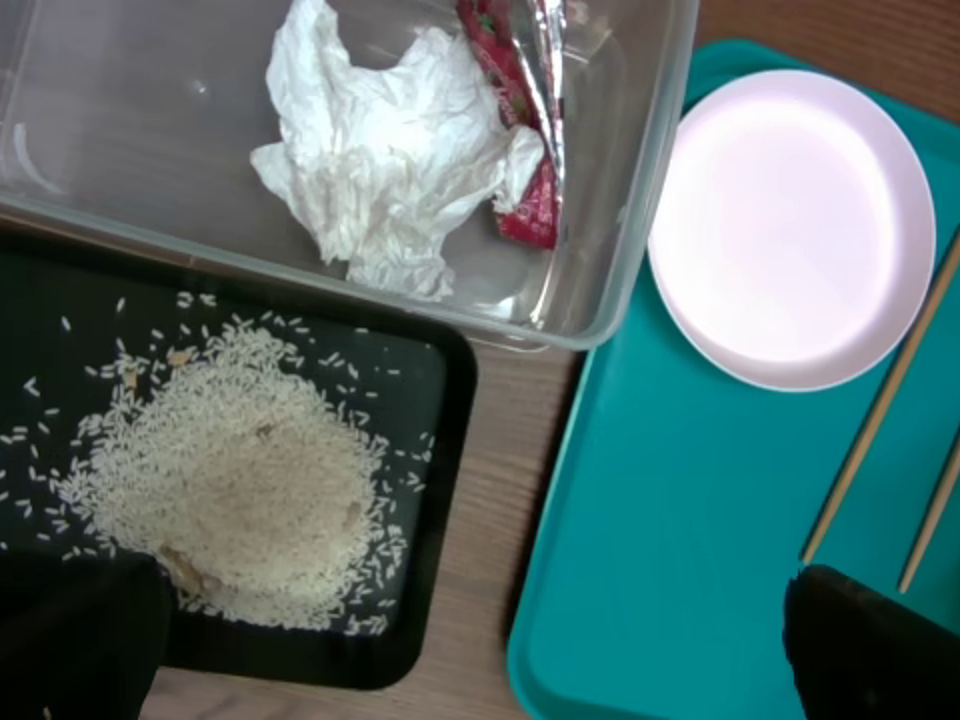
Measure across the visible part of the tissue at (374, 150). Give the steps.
Physical span ≈ 12.5 cm
Edges: (280, 127), (524, 188)
Span in pixels = √((524 − 280)² + (188 − 127)²) = 252 px
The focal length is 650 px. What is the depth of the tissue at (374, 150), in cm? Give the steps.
Distance = focal length × physical span ÷ span in pixels = 650 × 12.5 ÷ 252 = 32.2 cm
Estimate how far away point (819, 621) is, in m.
0.087
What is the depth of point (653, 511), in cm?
38.5
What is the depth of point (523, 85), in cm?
31.4
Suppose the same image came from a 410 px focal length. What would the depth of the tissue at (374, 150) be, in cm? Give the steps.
Distance = focal length × physical span ÷ span in pixels = 410 × 12.5 ÷ 252 = 20.3 cm
